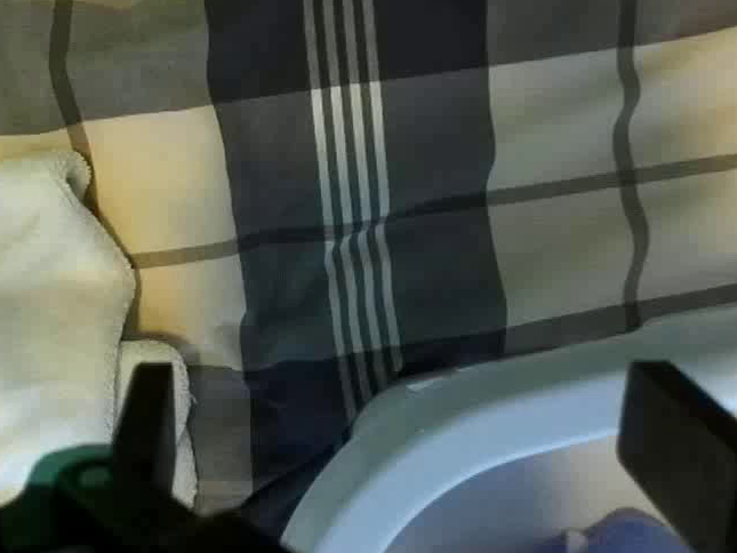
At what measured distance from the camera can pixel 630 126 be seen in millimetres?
482

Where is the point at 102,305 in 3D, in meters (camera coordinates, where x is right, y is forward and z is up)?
(-0.138, 0.421, -0.015)

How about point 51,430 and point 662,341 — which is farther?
point 51,430

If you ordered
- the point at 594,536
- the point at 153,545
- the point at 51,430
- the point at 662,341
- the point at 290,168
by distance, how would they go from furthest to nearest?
the point at 594,536 > the point at 290,168 > the point at 51,430 > the point at 662,341 > the point at 153,545

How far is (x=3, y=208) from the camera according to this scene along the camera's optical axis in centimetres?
41.2

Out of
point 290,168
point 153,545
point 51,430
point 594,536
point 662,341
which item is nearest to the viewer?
point 153,545

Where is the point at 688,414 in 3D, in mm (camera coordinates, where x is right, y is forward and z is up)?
(51, 146, -23)

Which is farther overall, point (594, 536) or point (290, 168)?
point (594, 536)

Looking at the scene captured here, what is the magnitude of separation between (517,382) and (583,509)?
298 millimetres

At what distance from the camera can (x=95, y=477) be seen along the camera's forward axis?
10.9 cm

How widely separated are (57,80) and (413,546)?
1.113ft

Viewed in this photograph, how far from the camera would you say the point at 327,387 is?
48.2cm

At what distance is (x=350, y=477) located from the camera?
0.265 meters

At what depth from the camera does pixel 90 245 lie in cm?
42.1

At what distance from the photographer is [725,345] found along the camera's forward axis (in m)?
0.274

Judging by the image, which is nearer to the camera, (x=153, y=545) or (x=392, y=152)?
(x=153, y=545)

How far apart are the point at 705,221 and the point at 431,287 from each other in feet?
0.504

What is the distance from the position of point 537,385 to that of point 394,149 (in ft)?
0.744

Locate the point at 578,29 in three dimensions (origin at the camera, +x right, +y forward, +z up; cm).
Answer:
(11.0, 47.0, 13.2)

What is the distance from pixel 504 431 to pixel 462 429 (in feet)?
0.042

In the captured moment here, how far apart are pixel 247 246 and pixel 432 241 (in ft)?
0.337

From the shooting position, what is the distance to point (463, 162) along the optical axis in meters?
0.471

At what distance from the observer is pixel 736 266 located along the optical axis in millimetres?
498
